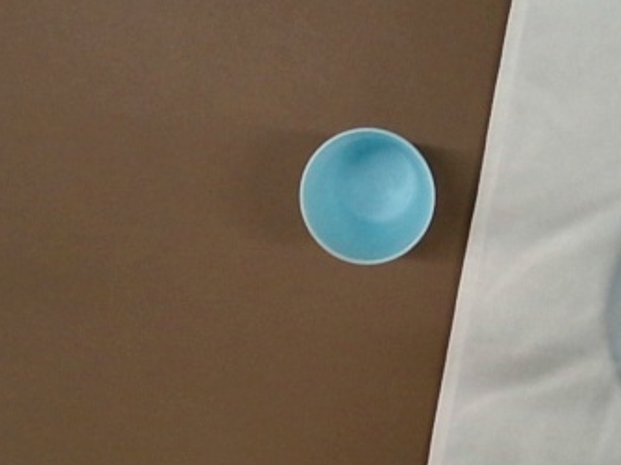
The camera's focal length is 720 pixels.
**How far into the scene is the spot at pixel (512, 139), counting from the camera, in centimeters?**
I'd say 46.6 cm.

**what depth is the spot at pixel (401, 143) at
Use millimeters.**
It's 422 mm away.

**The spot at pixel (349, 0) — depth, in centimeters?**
Somewhere near 47.0 cm.

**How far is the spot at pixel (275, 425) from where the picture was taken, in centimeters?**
The camera is 52.4 cm from the spot at pixel (275, 425).

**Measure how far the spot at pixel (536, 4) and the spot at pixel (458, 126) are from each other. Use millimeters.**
About 88 mm, straight-line.

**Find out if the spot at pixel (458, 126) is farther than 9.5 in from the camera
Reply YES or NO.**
YES

